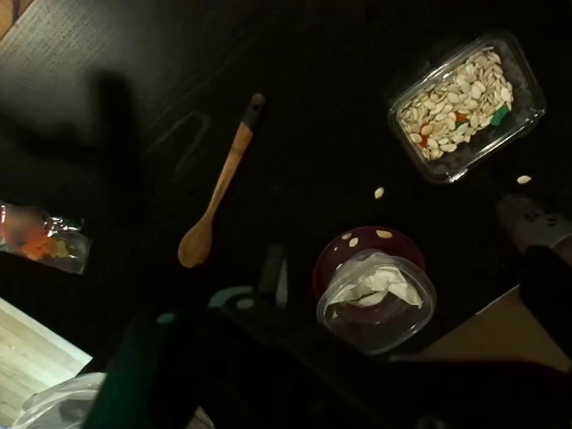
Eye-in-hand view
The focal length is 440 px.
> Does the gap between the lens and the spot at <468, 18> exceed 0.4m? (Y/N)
Y
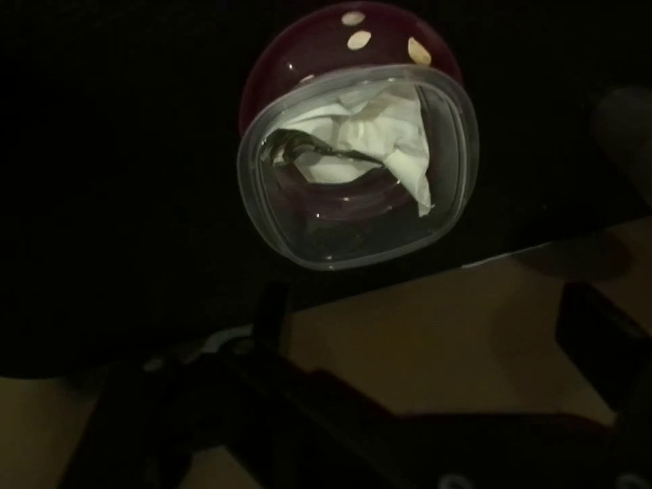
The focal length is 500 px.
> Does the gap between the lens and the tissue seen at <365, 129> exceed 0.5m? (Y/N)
N
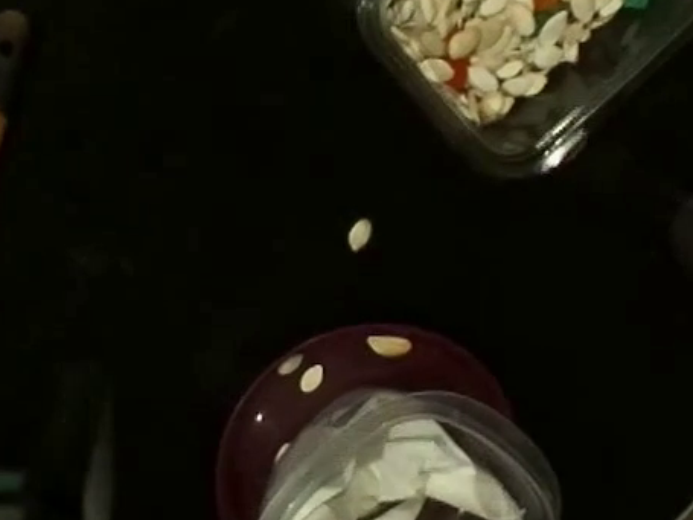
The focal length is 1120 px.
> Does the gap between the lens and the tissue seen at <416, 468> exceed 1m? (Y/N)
N
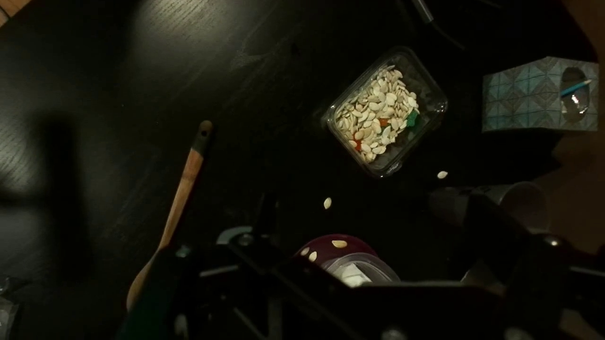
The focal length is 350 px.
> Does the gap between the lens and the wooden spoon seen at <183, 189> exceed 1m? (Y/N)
N
